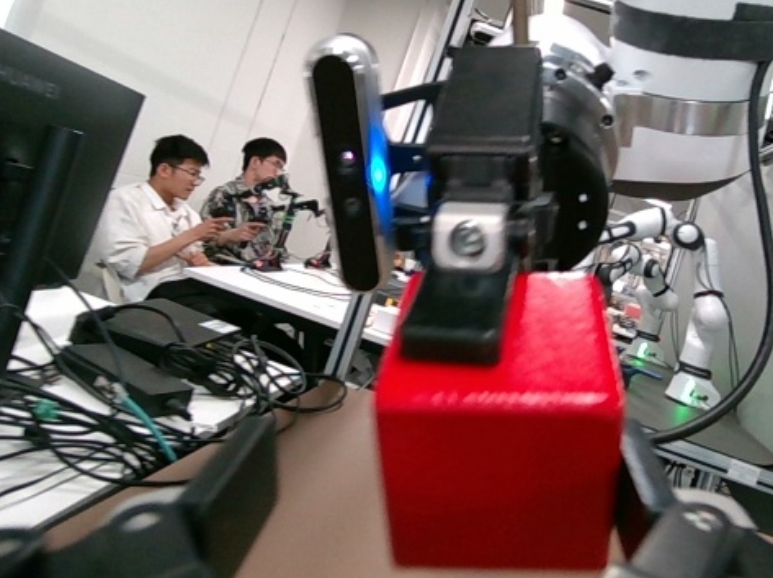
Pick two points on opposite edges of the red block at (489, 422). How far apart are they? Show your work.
Physical size ≈ 4.8 cm
Edge pixels: (376, 422), (621, 422)
Apparent size = 621 − 376 = 245 px
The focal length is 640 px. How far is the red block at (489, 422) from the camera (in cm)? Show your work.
Distance = focal length × physical size ÷ apparent size = 640 × 4.8 ÷ 245 = 12.5 cm
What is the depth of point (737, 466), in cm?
176.5
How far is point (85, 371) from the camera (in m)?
0.795
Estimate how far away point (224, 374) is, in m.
1.001
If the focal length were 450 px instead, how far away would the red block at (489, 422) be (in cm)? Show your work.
Distance = focal length × physical size ÷ apparent size = 450 × 4.8 ÷ 245 = 8.8 cm
